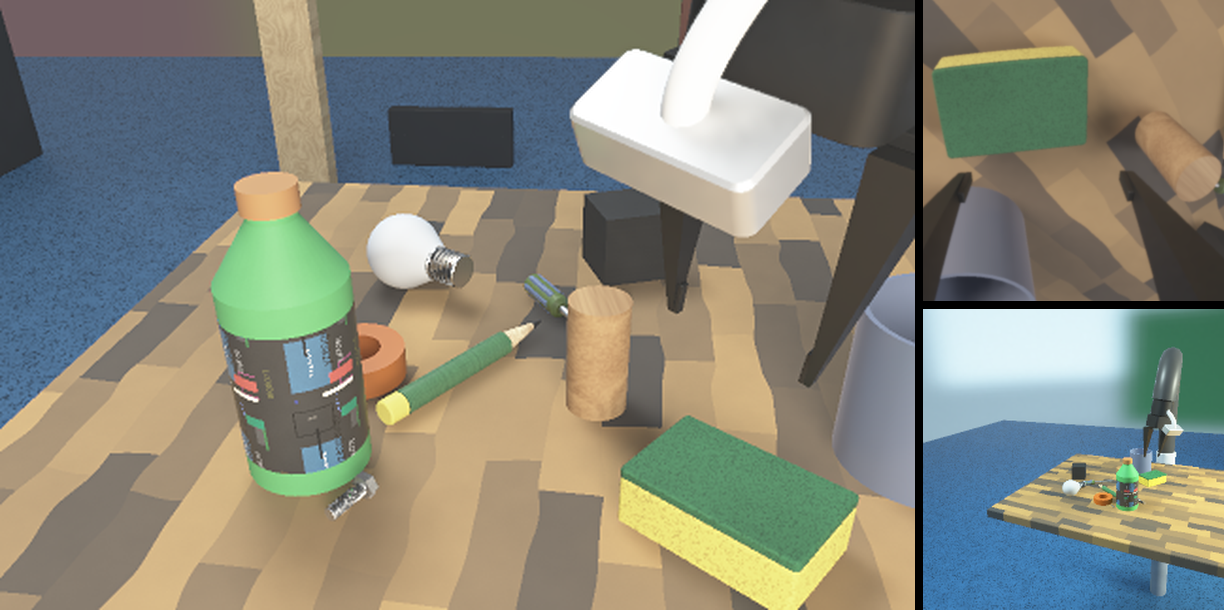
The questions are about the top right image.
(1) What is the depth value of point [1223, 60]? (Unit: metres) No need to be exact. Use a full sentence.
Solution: From the lens, point [1223, 60] is about 0.24 metres away.
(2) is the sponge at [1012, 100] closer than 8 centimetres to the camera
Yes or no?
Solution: No.
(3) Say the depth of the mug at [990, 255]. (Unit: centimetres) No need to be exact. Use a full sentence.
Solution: The camera sees the mug at [990, 255] at a depth of 19 centimetres.
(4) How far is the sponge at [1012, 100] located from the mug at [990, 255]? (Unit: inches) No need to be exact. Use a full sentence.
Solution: Measured point to point, the sponge at [1012, 100] and the mug at [990, 255] are 4 inches apart.
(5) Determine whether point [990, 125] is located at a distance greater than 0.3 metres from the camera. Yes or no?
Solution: No.
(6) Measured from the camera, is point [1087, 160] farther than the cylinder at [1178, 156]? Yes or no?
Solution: Yes.
